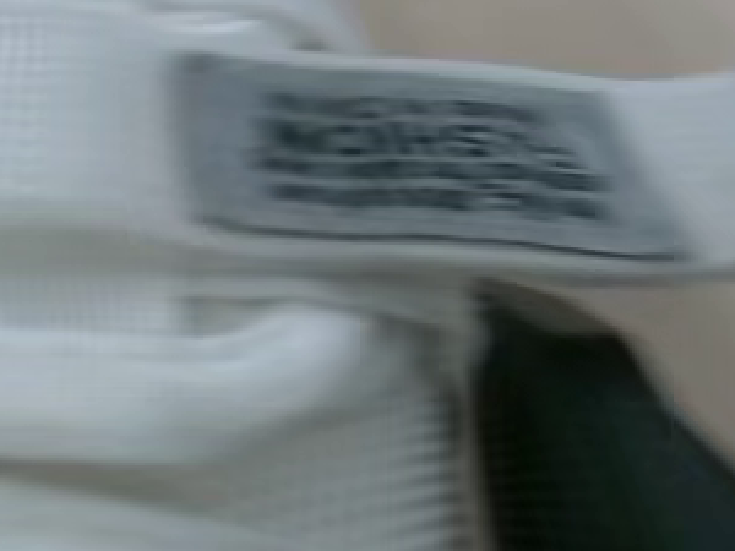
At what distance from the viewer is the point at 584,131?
79mm

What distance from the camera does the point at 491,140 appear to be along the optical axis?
0.247 ft

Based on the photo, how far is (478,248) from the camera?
0.229 ft

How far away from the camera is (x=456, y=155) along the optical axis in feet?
0.24

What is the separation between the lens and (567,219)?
0.07 metres

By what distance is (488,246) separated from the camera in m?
0.07
